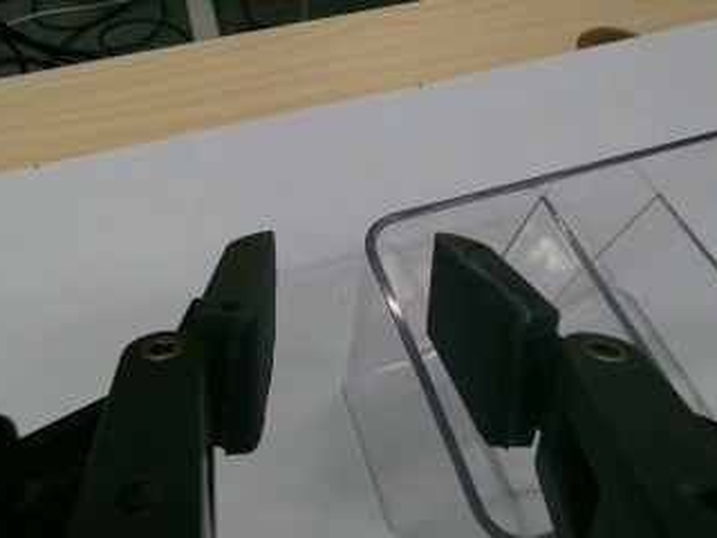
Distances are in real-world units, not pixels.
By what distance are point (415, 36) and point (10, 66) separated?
1.229 meters

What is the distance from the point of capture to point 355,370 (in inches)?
7.32

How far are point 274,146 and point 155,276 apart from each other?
8.6 cm

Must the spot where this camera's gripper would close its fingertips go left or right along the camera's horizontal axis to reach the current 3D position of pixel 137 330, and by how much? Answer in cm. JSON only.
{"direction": "left", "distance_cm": 8.9}

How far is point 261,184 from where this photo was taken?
22.6cm

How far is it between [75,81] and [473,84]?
232mm

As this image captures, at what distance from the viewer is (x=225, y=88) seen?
11.10 inches

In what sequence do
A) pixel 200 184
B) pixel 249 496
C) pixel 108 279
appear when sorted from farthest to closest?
pixel 200 184, pixel 108 279, pixel 249 496

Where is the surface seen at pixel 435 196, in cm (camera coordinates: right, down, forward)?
(3.5, -3.4, 22.9)

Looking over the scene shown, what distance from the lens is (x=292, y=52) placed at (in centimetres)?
30.0

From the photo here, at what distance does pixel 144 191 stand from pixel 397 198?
11.8 centimetres

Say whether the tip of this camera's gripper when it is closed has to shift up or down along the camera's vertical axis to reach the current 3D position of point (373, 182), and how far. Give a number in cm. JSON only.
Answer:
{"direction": "up", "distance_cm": 4.8}

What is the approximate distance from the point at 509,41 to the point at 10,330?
0.319 meters

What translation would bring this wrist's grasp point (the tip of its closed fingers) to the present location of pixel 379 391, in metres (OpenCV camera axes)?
(0.007, 0.038, 0.070)

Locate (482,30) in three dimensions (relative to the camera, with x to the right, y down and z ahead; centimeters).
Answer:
(8.0, -15.4, 32.0)

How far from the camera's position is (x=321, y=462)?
0.559ft

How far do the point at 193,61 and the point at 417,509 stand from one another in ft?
0.893

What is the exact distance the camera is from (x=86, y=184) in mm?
219

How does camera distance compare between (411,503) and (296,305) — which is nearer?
(411,503)

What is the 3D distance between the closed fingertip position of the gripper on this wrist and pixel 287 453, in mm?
85

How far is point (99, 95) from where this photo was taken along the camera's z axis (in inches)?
10.76

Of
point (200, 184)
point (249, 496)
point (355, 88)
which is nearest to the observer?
point (249, 496)

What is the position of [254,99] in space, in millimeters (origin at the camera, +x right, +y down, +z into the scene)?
(-61, -98, 279)

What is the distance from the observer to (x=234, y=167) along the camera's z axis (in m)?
0.230

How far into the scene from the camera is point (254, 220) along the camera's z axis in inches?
8.51

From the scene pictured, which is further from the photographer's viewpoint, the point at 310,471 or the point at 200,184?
the point at 200,184
